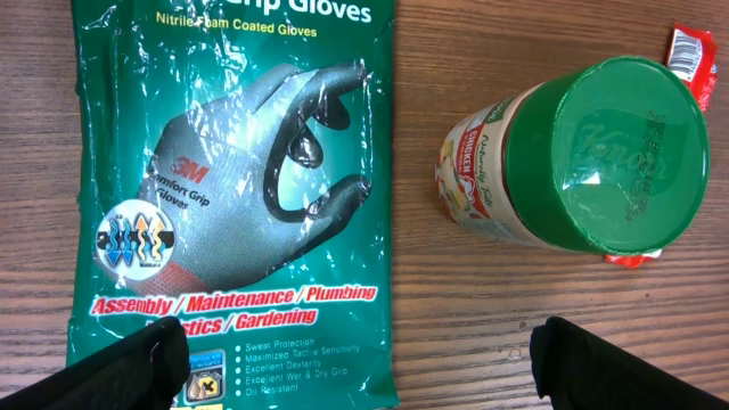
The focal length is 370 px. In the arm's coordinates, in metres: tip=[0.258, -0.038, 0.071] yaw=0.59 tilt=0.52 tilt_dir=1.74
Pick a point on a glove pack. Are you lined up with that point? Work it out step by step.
Glove pack: pixel (228, 205)
Where the gripper would land: (326, 283)
Error right in the image ≈ -0.042 m
Error up in the image ≈ 0.034 m
Image right, in the arm's axes = (cos(yaw), sin(yaw)) = (cos(0.59), sin(0.59)) = (0.831, 0.556)
Image up, in the arm's axes = (-sin(yaw), cos(yaw)) = (-0.556, 0.831)
Move = error right × image right + error up × image up = -0.042 × (0.831, 0.556) + 0.034 × (-0.556, 0.831) = (-0.054, 0.005) m
New position = tip + move = (0.258, -0.038) + (-0.054, 0.005) = (0.204, -0.033) m
Length of the move = √((-0.054)² + 0.005²) = 0.054 m
Lined up (within 0.02 m)? 0.054 ≥ 0.02, so no
